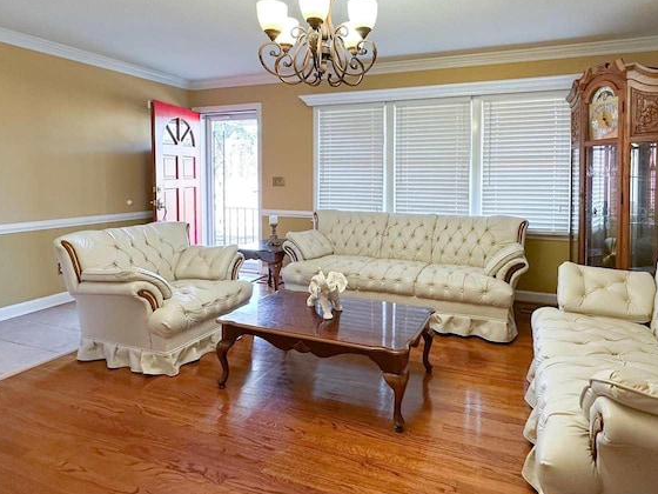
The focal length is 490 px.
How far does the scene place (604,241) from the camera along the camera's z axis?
407cm

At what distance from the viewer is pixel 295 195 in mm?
6022

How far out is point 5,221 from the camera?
4285 millimetres

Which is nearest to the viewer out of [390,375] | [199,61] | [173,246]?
[390,375]

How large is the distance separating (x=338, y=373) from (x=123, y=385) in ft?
4.50

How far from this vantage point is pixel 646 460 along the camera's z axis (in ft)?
4.80

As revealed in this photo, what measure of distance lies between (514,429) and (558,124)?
336cm

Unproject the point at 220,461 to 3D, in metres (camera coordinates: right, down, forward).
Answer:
(-0.50, 0.98, 2.20)

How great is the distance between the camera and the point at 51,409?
267 centimetres

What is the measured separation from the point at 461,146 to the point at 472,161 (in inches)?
8.0

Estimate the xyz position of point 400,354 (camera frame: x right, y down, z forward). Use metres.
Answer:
(0.36, 0.54, 2.47)

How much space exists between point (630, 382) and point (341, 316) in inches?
71.3

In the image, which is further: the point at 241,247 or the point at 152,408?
the point at 241,247

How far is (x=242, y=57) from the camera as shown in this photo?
16.7 feet

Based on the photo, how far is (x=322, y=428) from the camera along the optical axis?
2.51 m

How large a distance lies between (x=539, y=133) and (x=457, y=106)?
0.86 meters

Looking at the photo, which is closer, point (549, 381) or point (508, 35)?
point (549, 381)

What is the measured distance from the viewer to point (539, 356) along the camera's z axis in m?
2.43

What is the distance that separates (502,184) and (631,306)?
2.43 meters

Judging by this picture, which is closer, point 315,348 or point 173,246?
point 315,348

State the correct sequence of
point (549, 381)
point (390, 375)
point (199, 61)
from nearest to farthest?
point (549, 381)
point (390, 375)
point (199, 61)

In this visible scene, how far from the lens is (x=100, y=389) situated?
2941 mm

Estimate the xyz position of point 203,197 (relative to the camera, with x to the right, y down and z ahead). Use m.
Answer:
(-1.79, -0.71, 6.88)
